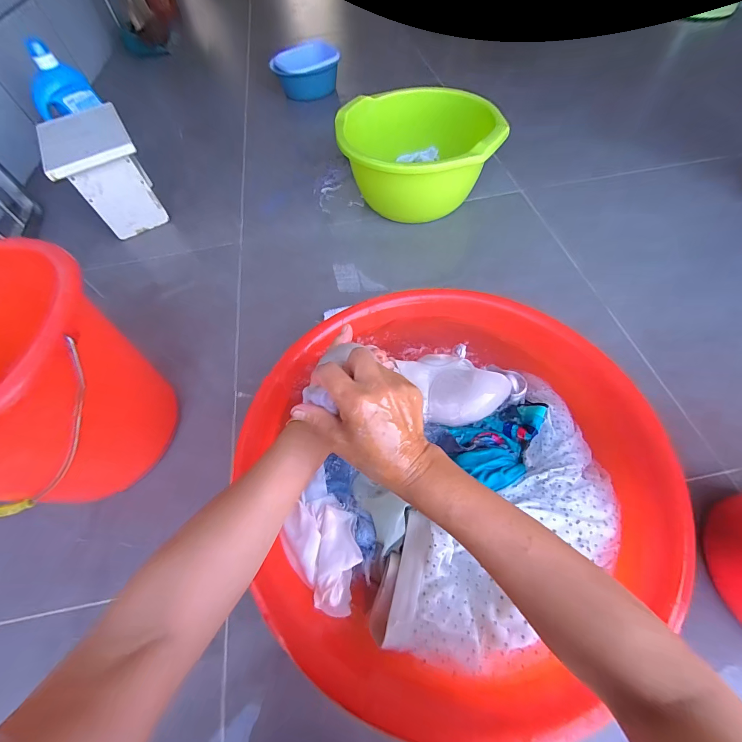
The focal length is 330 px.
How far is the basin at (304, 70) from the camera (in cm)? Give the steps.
Edges: (268, 64), (338, 64)
Real span ≈ 28.5 cm
Span in the image = 338 - 268 = 70 px
Distance from the camera = focal length × real span / span in the image = 330 × 28.5 / 70 = 134.4 cm
